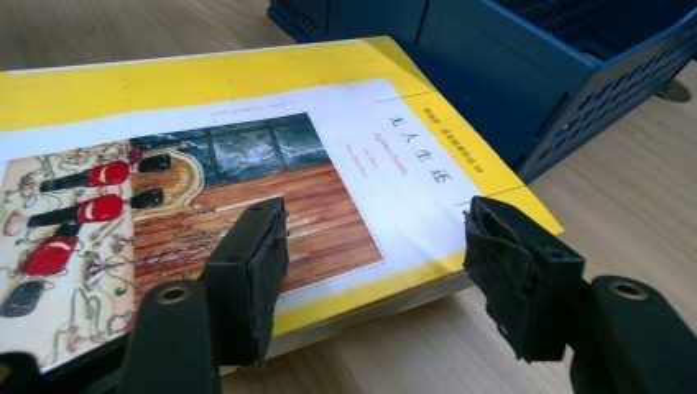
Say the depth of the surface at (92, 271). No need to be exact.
11 centimetres
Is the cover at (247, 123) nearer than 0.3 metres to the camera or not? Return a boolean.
true
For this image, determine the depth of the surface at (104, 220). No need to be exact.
12 centimetres
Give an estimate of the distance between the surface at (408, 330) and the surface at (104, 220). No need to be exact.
13 centimetres
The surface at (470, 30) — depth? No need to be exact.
17 centimetres
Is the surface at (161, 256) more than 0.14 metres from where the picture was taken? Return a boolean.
false
